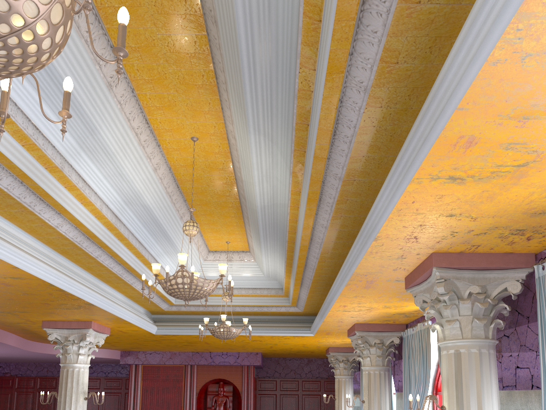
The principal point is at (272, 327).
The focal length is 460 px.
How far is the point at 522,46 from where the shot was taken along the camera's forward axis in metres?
1.94

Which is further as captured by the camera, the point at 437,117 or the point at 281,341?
the point at 281,341

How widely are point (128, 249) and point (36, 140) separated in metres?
3.12

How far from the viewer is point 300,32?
2.98 meters

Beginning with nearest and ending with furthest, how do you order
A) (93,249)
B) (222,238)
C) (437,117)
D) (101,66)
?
(437,117) < (101,66) < (93,249) < (222,238)

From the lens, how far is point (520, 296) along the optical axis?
5.04m

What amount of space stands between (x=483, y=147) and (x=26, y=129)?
3.88 metres

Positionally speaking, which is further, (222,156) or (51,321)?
(51,321)

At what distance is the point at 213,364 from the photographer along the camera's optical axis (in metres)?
16.1

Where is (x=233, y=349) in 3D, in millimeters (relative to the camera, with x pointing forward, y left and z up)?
(15369, 1337, -740)

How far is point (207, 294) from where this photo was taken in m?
5.43

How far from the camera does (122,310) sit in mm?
8871

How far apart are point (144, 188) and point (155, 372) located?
11116mm

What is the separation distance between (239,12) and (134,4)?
44.2 inches

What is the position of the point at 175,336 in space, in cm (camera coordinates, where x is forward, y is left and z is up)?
(1181, 253, -21)

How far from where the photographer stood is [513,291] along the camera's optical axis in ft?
15.7

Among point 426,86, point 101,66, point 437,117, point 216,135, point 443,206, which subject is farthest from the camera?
point 216,135

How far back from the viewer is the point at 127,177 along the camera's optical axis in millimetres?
5739

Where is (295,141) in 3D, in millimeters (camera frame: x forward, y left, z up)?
(4260, -211, 1735)

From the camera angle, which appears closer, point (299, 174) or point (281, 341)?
point (299, 174)

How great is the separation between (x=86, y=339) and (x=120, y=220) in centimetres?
374

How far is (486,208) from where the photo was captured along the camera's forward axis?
3.60 meters

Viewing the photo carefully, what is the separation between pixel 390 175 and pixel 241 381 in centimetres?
1352
